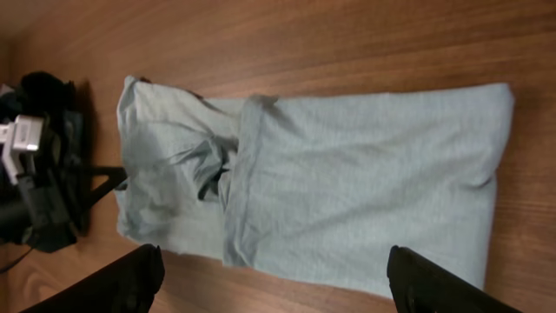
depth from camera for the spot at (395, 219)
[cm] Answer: 23.4
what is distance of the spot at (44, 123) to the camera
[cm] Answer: 33.7
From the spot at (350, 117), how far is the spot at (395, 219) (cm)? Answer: 9.5
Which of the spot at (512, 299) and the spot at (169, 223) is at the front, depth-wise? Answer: spot at (512, 299)
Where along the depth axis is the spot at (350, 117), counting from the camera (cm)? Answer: 25.4
